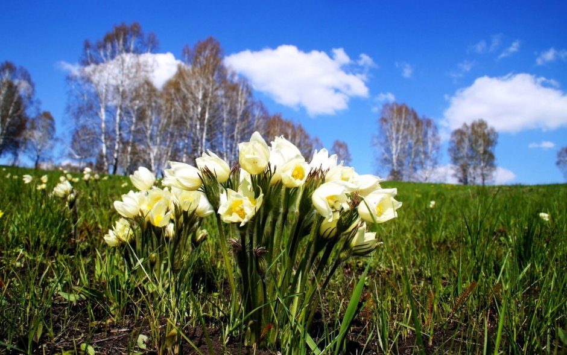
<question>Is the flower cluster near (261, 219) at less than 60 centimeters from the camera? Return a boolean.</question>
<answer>True</answer>
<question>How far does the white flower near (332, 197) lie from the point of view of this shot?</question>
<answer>Its depth is about 39.8 centimeters.</answer>
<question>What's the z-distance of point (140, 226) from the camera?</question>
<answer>Roughly 57.5 centimeters from the viewpoint.</answer>
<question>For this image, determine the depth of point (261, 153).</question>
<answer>It's roughly 38.9 centimeters from the lens.</answer>
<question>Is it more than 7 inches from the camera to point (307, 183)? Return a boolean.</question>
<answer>True</answer>
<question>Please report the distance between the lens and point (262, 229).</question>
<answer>Maybe 42.4 centimeters.</answer>
